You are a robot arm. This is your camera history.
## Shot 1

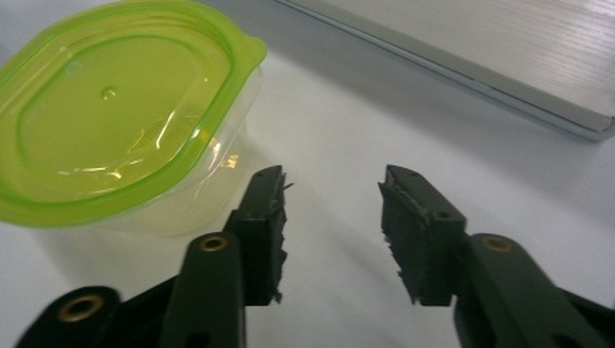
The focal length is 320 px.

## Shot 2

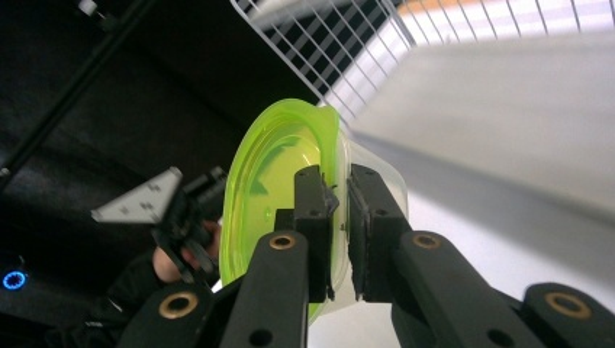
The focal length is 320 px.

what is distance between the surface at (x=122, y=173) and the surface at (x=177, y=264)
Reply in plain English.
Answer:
Estimated: 36.3 in.
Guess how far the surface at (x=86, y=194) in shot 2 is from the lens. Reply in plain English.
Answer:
Looks like 41.9 in.
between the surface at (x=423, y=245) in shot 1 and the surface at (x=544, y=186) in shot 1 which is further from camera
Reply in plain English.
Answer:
Farther: the surface at (x=544, y=186) in shot 1
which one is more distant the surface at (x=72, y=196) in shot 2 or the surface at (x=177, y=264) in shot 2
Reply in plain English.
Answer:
That would be the surface at (x=72, y=196) in shot 2.
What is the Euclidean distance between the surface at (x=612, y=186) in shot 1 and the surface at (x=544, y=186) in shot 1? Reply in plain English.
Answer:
Just about 1.1 in.
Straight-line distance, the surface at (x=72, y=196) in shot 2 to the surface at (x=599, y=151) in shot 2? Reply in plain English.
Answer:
About 50.7 in.
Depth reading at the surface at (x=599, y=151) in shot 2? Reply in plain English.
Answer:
It's about 8.2 in away.
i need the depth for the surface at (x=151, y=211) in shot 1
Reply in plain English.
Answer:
I'd estimate 6.2 in.
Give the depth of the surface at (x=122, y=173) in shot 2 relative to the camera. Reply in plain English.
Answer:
Somewhere near 43.6 in.
